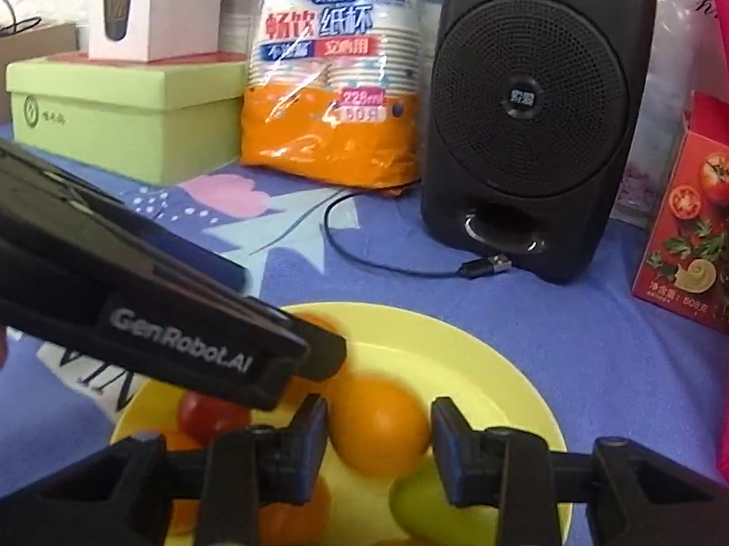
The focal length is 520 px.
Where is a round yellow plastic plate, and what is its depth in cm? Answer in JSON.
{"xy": [500, 375], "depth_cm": 22.7}
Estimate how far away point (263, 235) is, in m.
0.336
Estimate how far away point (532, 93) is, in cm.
26.5
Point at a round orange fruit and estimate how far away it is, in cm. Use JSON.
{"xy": [380, 427], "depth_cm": 12.5}
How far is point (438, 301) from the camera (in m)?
0.289
